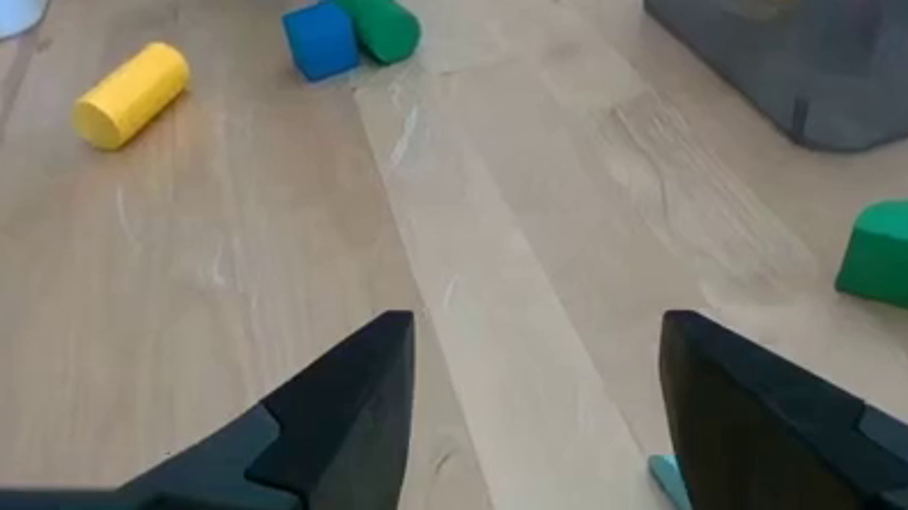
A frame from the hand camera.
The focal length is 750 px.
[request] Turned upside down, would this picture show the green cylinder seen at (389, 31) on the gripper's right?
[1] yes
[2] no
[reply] [1]
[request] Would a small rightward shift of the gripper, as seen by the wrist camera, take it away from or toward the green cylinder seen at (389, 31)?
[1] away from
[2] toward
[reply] [1]
